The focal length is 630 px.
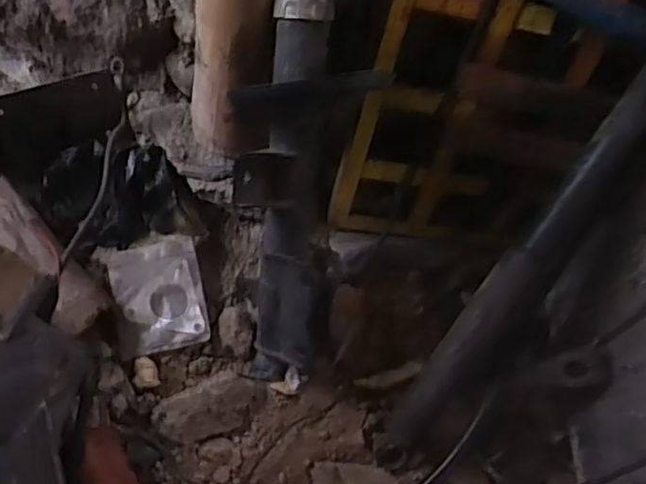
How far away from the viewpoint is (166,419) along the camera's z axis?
66.5 cm

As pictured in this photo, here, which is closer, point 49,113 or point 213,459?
point 213,459

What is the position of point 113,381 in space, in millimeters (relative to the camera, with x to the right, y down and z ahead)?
(-244, 162, 689)

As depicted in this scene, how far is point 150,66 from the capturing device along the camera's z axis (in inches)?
33.10

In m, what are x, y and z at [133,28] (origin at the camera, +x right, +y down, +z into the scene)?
(-0.237, -0.260, 0.788)

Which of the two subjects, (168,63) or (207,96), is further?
(168,63)

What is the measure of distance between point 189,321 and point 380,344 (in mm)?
235

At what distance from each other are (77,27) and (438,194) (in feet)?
1.61

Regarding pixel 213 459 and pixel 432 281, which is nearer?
pixel 213 459

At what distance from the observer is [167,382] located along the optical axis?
28.45 inches

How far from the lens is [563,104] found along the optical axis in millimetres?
742

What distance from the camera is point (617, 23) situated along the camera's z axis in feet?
2.23

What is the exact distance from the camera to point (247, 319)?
75.3 centimetres

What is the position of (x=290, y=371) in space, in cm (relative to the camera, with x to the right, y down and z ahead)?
(-4.2, 15.5, 73.0)

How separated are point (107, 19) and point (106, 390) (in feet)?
1.46

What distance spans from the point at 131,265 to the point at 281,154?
253 millimetres

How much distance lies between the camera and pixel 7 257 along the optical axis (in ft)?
0.83

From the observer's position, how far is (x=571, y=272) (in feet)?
2.53

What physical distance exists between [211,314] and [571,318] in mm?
426

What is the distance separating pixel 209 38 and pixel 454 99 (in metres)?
0.28

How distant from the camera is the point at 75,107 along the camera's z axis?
78.7 centimetres
